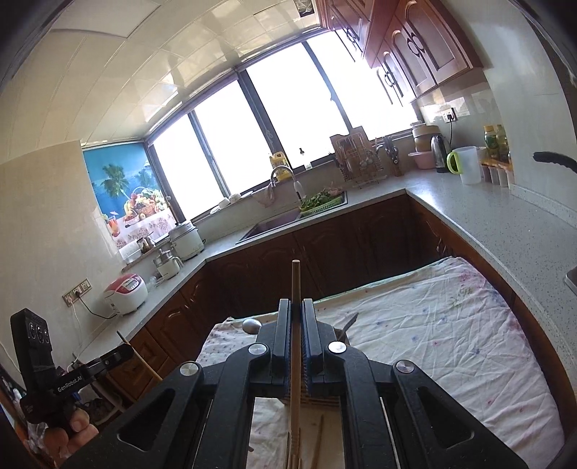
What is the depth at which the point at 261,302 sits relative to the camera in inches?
63.62

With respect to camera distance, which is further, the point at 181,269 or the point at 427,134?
the point at 181,269

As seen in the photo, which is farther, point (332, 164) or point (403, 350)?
point (332, 164)

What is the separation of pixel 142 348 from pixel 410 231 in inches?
63.97

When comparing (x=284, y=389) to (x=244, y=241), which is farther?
(x=244, y=241)

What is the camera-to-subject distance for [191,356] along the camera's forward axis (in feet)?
3.781

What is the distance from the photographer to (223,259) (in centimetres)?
152.6

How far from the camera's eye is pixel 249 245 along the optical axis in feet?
4.691

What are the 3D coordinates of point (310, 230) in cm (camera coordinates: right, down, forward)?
(10.2, -10.1, 130.6)

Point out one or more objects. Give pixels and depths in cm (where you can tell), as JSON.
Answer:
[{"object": "table", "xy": [451, 325], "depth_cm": 32.9}, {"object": "lighter wooden chopstick", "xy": [296, 281]}]

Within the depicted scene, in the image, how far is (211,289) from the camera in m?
1.542

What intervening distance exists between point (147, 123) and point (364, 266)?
2533mm

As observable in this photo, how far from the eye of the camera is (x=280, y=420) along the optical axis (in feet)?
1.017

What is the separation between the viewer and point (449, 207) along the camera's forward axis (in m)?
0.643

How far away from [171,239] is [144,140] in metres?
1.375

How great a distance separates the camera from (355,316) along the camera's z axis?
0.461 metres

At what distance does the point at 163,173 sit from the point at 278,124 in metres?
1.421

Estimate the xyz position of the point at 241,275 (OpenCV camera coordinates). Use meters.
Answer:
(-0.365, 0.199, 1.550)
